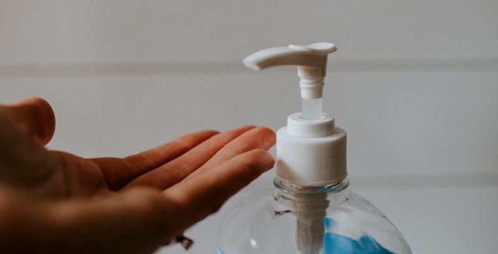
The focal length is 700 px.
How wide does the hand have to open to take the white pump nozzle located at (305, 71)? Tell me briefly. The white pump nozzle located at (305, 71): about 3.5cm.
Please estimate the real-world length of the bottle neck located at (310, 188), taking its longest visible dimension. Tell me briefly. It's 3.5cm long.
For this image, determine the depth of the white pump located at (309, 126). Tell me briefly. It's about 32.0cm away.
